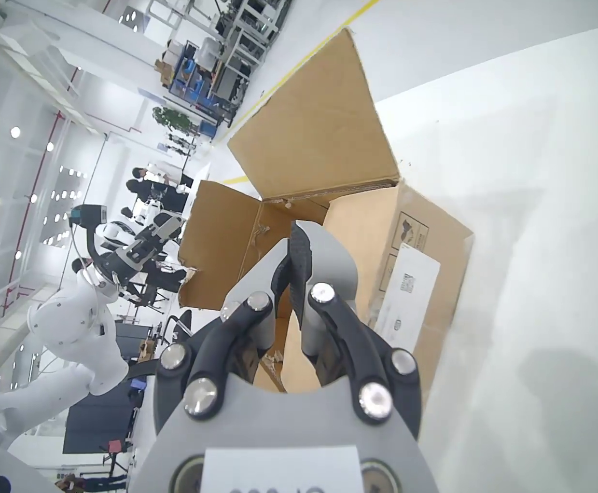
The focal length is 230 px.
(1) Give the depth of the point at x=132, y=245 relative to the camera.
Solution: Approximately 39 cm
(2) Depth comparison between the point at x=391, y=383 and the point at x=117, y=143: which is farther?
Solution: The point at x=117, y=143
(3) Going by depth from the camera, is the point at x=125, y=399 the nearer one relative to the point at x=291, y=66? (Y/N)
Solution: N
